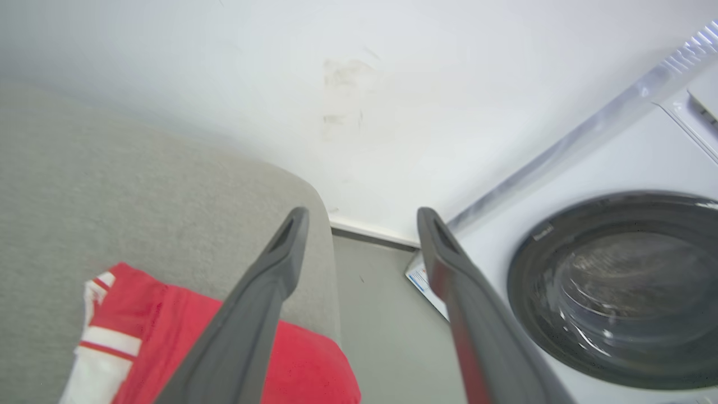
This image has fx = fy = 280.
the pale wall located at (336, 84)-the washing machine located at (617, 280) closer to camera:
the pale wall
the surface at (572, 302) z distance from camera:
29 inches
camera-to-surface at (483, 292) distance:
3 inches
